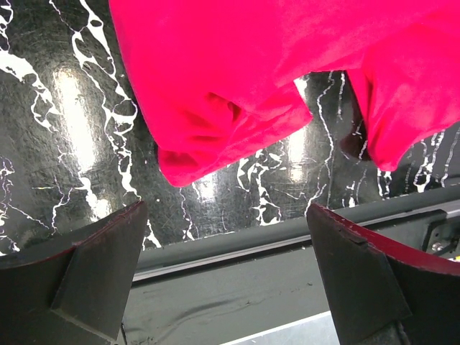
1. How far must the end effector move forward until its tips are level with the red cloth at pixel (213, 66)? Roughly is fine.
9 centimeters
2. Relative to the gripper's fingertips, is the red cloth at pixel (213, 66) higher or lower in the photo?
higher
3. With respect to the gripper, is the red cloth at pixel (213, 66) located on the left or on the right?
left
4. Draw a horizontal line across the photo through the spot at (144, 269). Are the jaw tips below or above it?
above
